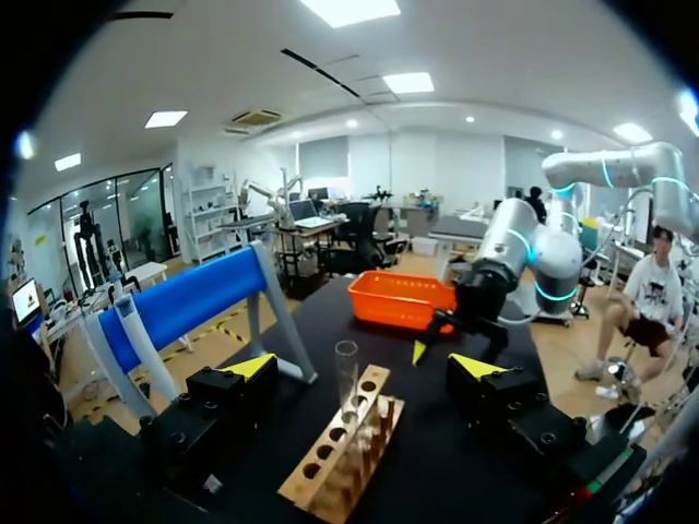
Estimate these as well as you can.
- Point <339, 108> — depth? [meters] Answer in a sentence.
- It's roughly 3.31 meters from the lens.
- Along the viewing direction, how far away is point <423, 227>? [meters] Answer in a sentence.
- It's roughly 3.80 meters from the lens.
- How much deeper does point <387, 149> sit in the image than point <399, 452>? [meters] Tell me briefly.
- About 4.46 meters.
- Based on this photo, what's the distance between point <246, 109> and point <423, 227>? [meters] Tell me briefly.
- Roughly 3.59 meters.
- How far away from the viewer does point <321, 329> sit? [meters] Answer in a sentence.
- It's roughly 0.58 meters from the lens.
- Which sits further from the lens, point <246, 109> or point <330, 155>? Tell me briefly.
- Point <330, 155>, by depth.
